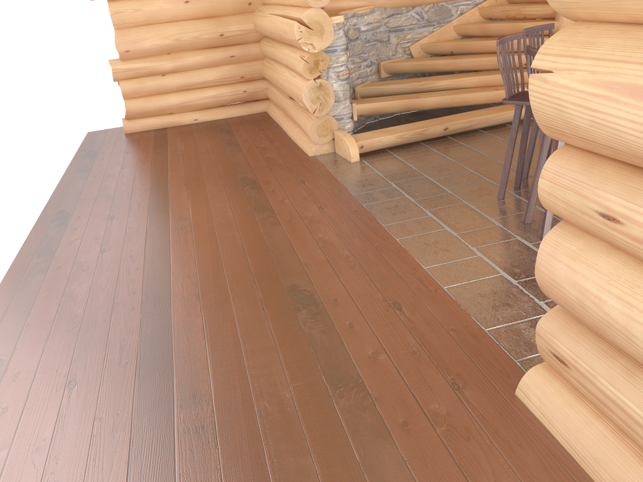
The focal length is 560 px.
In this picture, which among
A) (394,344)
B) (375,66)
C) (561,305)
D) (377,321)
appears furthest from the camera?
(375,66)

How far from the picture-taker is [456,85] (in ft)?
23.4

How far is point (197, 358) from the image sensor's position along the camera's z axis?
3189 millimetres

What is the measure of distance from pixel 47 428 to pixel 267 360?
1.15 metres

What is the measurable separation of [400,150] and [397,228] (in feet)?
7.12

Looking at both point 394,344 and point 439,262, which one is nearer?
point 394,344

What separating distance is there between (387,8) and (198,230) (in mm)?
4377

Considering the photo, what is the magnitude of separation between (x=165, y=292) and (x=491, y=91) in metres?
4.87

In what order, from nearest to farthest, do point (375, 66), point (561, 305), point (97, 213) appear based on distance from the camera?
point (561, 305) < point (97, 213) < point (375, 66)

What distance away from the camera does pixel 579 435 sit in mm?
2268

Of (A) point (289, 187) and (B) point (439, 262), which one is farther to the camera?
(A) point (289, 187)

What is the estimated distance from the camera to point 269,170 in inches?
249

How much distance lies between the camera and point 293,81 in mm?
6815

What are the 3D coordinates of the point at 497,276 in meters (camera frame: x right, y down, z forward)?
(1.15, 0.23, 3.65)

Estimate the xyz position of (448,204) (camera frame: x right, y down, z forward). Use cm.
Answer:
(110, -31, 484)

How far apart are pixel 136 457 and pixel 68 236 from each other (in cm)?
317

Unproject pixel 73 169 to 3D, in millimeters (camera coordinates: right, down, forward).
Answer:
(-3255, -934, 7300)

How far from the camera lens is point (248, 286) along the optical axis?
3897 millimetres

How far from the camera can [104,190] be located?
632 cm

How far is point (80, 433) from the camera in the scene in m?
2.73

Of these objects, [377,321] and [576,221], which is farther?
[377,321]

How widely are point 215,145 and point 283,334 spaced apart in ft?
16.0

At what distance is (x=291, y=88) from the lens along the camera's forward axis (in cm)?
694
